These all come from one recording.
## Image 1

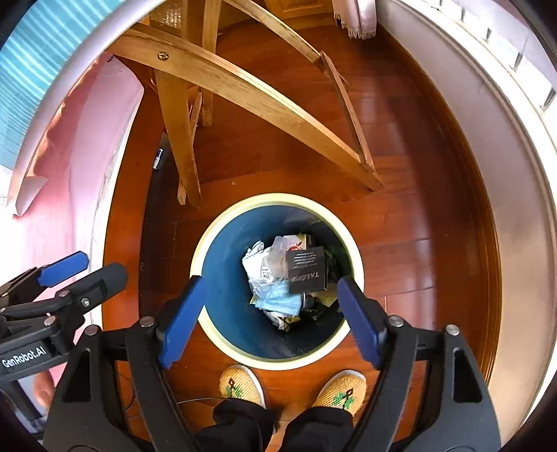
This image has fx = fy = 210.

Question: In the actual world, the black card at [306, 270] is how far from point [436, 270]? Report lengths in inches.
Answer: about 14.2 inches

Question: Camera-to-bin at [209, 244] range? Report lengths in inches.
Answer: about 11.7 inches

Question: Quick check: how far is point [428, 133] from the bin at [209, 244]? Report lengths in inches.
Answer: about 27.3 inches

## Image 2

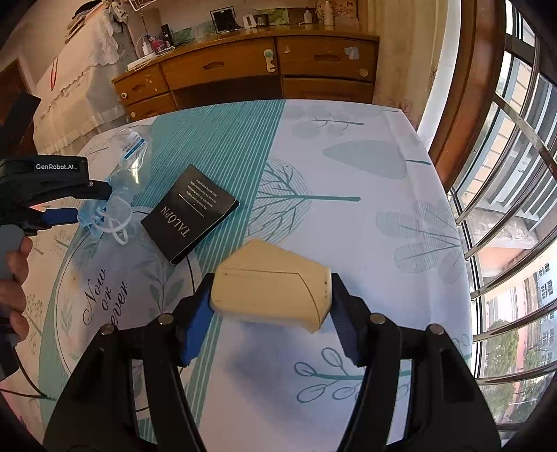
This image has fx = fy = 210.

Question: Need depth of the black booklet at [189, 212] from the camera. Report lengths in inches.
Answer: about 6.5 inches

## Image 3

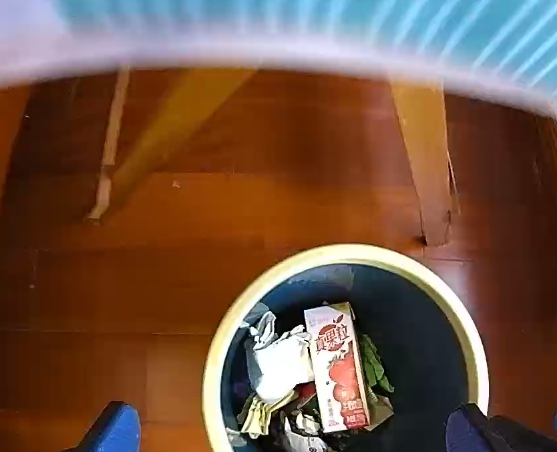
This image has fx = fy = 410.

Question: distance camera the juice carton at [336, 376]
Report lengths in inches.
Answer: about 16.4 inches

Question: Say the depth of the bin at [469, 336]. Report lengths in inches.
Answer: about 12.7 inches

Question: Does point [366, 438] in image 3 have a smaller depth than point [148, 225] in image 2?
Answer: no

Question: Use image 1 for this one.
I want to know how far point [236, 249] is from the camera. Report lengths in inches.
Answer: about 14.7 inches

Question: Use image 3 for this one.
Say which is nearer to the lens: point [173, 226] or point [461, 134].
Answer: point [173, 226]

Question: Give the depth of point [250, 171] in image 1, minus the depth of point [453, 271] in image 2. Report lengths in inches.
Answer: 20.5 inches

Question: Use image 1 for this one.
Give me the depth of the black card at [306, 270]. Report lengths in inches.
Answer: about 15.1 inches

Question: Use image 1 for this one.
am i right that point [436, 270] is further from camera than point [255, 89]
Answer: yes

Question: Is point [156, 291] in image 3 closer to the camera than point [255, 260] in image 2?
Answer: no

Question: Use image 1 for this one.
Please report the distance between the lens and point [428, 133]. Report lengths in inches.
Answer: about 19.9 inches

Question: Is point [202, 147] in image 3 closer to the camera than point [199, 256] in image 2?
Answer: no

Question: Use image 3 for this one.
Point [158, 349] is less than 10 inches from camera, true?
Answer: no

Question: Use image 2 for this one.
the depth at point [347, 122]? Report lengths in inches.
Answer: about 8.9 inches

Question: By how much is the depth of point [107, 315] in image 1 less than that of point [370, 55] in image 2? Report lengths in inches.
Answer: 6.1 inches

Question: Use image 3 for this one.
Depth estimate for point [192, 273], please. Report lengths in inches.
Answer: about 22.3 inches

